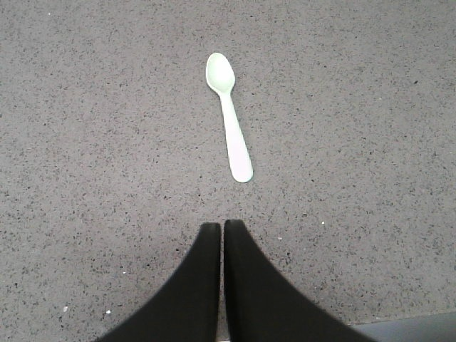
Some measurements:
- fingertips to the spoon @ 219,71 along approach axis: 31 centimetres
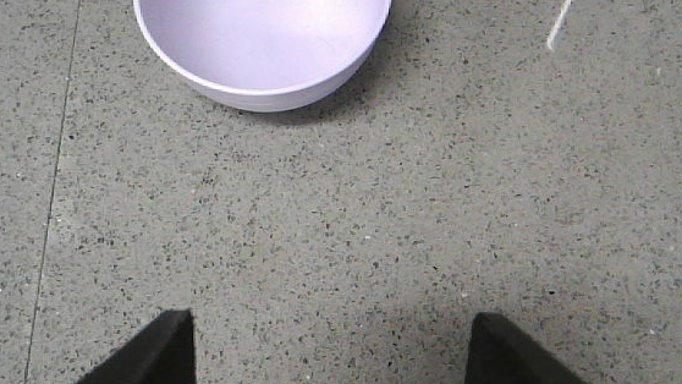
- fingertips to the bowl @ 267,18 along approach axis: 28 centimetres
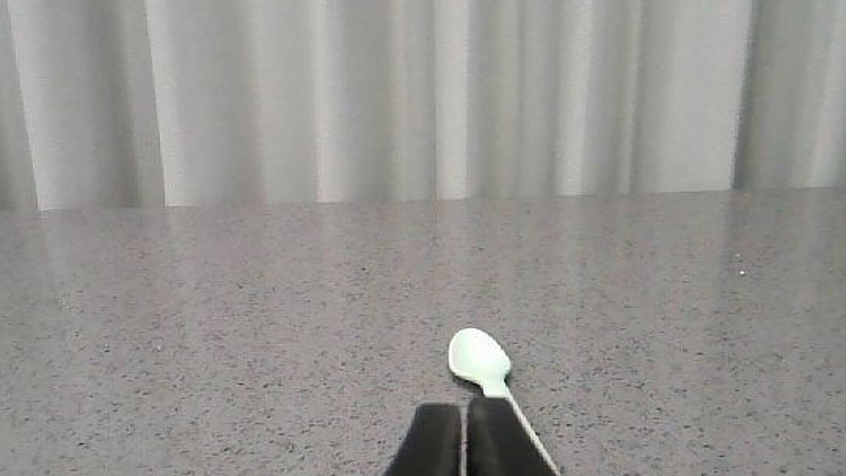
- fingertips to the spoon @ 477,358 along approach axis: 26 centimetres
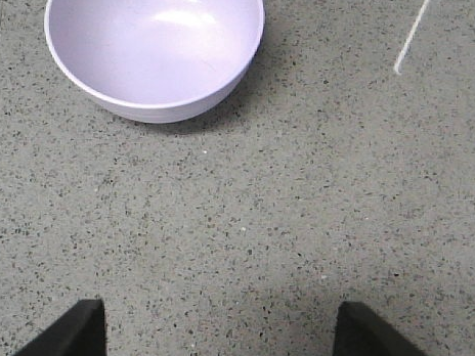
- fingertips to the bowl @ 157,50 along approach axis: 27 centimetres
